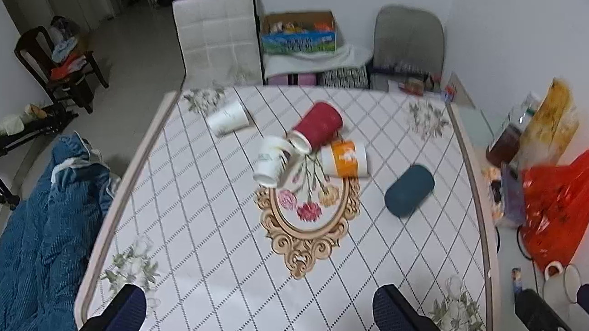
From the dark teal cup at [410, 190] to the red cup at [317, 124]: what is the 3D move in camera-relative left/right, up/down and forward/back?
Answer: 16.3cm to the left; 14.5cm up; 9.8cm forward.
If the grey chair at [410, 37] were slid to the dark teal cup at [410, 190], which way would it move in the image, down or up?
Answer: Down.
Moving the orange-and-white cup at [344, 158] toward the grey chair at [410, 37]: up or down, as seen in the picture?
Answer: Up.
